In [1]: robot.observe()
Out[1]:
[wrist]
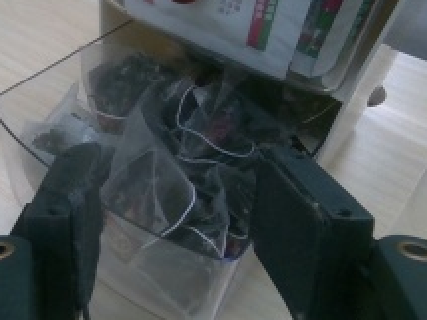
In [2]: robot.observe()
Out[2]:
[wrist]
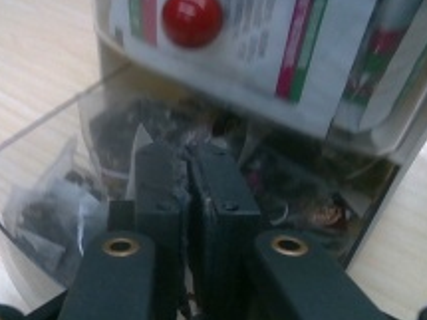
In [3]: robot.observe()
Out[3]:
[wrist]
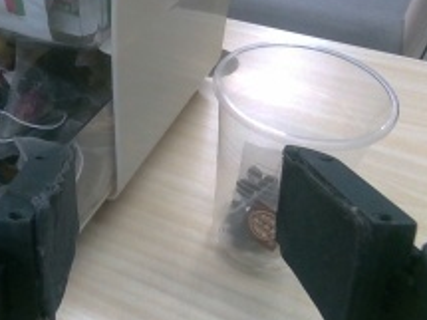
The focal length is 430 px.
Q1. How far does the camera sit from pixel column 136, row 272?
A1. roughly 0.213 m

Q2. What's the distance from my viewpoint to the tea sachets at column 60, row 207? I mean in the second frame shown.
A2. roughly 0.148 m

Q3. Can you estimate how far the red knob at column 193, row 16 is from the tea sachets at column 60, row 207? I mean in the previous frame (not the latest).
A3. roughly 0.081 m

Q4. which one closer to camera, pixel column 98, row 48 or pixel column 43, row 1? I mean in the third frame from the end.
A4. pixel column 98, row 48

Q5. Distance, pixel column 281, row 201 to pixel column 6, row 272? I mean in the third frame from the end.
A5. roughly 0.054 m

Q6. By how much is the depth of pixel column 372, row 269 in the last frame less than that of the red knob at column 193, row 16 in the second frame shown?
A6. 0.036 m

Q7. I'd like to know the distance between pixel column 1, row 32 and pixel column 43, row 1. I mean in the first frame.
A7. roughly 0.066 m

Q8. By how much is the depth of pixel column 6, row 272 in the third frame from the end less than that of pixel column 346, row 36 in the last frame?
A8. 1.674 m

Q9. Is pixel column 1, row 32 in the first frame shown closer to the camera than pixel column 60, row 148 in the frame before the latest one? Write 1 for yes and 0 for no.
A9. 0

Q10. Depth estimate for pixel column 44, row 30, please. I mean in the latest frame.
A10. roughly 0.153 m

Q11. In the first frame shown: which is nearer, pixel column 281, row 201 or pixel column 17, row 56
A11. pixel column 281, row 201

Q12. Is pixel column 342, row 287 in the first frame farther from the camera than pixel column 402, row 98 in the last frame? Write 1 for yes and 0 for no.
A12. 0

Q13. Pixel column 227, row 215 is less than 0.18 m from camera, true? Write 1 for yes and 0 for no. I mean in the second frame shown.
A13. 1

